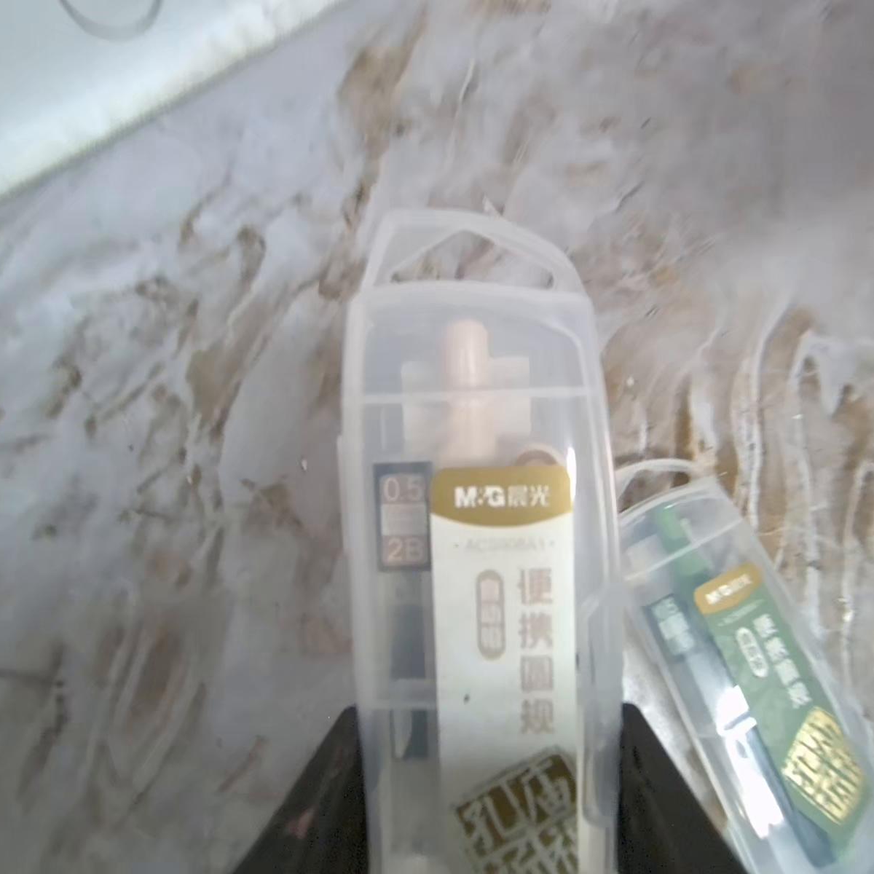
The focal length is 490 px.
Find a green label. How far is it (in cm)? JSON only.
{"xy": [789, 705], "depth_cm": 13.9}
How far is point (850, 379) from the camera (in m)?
0.18
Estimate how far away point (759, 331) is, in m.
0.18
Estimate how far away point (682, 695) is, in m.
0.14
